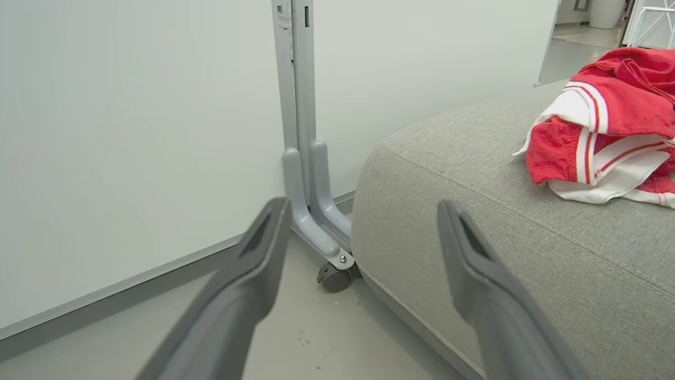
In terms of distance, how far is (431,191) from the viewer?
473 mm

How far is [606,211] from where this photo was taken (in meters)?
0.362

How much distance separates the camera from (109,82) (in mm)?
530

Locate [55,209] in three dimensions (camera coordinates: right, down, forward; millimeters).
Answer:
(-416, 29, 551)

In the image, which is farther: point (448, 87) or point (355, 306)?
point (448, 87)

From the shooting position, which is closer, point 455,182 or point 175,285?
point 455,182

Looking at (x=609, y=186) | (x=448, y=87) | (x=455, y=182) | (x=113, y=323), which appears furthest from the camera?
(x=448, y=87)

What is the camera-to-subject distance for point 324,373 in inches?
23.09

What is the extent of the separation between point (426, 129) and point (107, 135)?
0.478 metres

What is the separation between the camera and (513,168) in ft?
1.443

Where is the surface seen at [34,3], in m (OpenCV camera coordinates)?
(-0.369, -0.227, 0.446)

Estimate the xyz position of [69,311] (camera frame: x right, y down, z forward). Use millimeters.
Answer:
(-450, 205, 625)

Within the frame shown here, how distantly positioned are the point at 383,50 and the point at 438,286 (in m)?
0.548

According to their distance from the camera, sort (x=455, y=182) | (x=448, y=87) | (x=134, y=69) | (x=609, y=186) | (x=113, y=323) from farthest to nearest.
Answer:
(x=448, y=87) > (x=113, y=323) > (x=134, y=69) > (x=455, y=182) > (x=609, y=186)

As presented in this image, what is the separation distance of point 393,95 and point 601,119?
0.563 m

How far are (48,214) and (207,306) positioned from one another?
62.3 cm

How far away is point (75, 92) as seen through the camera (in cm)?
51.0

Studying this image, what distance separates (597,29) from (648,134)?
538.0cm

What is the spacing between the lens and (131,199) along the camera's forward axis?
0.613 meters

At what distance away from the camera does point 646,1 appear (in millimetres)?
3192

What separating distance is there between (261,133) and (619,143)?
0.560 metres

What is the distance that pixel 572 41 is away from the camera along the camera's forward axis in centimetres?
377.8
